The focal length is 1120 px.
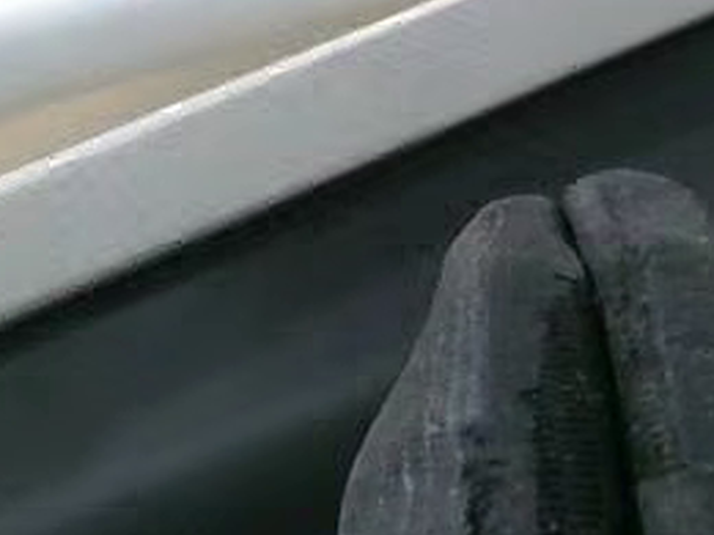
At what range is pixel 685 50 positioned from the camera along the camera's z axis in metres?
0.238

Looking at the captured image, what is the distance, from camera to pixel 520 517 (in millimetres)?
61

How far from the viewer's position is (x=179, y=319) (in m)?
0.235

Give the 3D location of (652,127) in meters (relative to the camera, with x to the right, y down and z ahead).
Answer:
(0.061, -0.028, 0.225)

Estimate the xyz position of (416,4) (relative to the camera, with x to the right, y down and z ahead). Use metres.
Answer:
(0.013, -0.057, 0.242)

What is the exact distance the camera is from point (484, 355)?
0.070 metres

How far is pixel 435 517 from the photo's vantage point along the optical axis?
0.208 feet

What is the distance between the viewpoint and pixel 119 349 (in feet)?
0.772

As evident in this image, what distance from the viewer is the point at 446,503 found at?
0.063 metres

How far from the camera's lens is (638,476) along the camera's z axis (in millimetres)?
64

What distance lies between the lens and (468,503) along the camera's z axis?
0.205 ft

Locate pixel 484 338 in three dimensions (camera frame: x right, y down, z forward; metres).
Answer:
(0.008, 0.004, 0.071)
